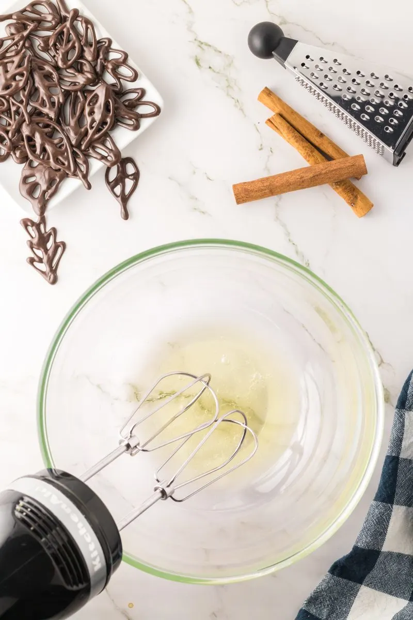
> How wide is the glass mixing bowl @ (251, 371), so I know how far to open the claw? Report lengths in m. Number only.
0.217
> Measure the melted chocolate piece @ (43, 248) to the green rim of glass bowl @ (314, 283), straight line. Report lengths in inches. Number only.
7.3
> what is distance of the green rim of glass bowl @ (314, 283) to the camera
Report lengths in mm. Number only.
527
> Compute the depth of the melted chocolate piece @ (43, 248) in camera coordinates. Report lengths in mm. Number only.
577
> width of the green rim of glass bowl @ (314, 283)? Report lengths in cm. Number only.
20.9
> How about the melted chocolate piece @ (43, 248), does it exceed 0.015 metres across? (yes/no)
Yes
